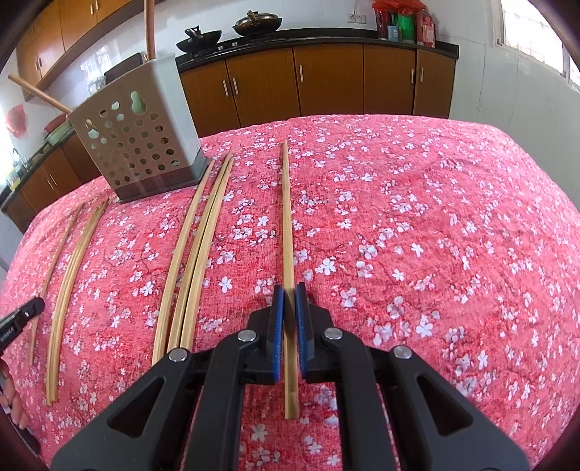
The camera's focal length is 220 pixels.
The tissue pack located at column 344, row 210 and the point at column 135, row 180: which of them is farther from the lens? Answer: not in the image
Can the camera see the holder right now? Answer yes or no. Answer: yes
